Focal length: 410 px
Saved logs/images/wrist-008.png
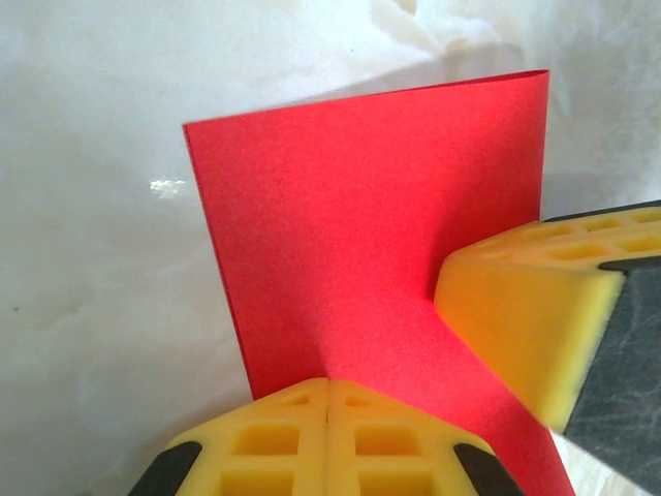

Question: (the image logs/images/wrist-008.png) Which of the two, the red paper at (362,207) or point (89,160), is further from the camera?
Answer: the red paper at (362,207)

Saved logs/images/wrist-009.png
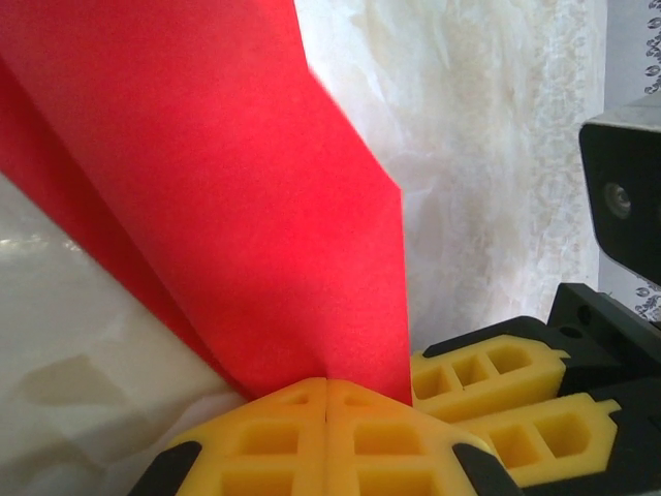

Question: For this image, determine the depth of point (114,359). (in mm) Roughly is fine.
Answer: 66 mm

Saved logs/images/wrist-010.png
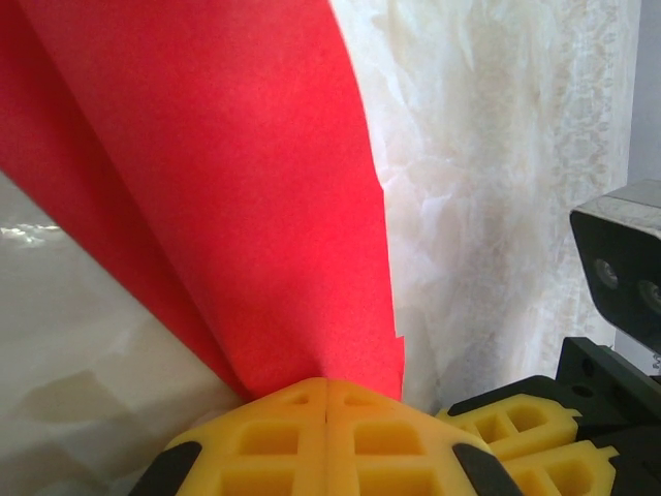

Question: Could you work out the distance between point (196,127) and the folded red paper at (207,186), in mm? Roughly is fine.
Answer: 10 mm

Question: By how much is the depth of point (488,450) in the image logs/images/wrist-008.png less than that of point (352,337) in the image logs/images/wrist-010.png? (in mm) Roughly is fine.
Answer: 36 mm

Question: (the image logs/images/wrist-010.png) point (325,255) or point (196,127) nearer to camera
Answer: point (196,127)

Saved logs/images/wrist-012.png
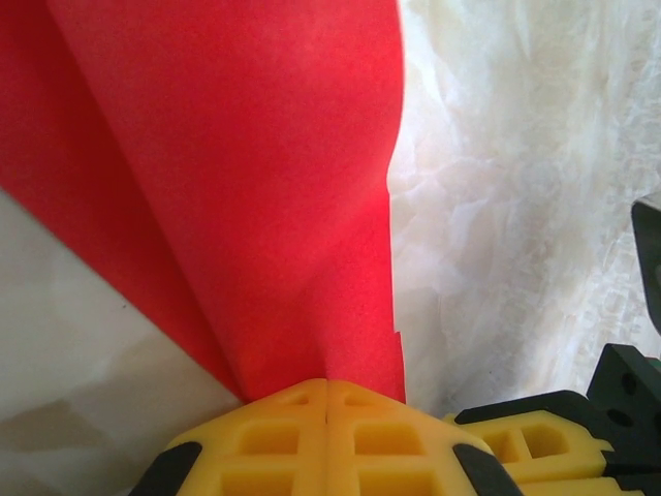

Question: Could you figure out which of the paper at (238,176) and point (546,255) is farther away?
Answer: point (546,255)

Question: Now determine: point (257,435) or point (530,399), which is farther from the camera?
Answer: point (530,399)

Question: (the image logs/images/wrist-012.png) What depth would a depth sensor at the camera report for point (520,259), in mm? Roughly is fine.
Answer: 157 mm

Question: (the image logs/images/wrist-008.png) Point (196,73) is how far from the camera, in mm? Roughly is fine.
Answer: 66 mm

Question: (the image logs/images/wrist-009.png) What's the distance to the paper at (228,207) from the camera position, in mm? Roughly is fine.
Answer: 72 mm

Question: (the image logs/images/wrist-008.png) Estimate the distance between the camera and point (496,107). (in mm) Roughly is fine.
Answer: 100 mm

